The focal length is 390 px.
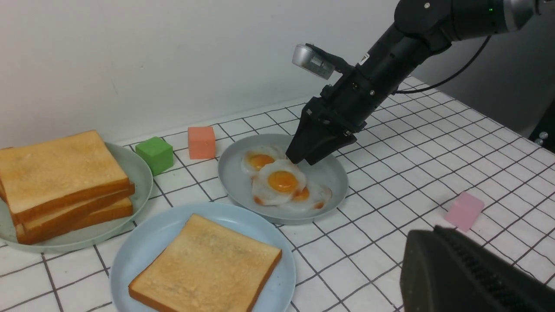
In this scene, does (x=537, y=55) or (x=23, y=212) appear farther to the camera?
(x=537, y=55)

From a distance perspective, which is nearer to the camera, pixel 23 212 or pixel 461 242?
pixel 461 242

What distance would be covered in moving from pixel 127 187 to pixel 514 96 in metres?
1.411

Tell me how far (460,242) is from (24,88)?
51.7 centimetres

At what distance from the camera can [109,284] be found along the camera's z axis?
1.212ft

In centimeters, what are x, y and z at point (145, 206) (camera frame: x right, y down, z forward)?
(-16.5, 5.6, 48.4)

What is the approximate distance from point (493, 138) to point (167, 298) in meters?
0.671

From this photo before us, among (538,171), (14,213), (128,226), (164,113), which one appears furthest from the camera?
(538,171)

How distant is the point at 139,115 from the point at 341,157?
1.043 feet

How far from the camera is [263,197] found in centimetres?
51.3

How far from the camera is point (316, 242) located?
1.570 ft

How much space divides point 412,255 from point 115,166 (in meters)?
0.419

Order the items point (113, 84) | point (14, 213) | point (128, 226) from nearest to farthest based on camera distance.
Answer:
point (14, 213)
point (128, 226)
point (113, 84)

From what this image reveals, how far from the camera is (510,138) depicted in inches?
30.32

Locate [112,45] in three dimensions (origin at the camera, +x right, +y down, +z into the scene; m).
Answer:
(-0.213, -0.147, 0.500)

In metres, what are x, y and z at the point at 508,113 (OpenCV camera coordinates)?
(0.822, -0.170, 1.418)

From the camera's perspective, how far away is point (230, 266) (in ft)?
1.337

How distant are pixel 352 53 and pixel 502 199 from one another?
383 mm

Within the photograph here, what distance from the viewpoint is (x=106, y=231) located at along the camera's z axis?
17.34 inches

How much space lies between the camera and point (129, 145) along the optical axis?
0.576 metres

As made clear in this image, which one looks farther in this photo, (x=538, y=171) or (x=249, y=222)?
(x=538, y=171)

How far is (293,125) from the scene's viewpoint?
68.8 cm

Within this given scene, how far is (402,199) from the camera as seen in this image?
0.572 metres
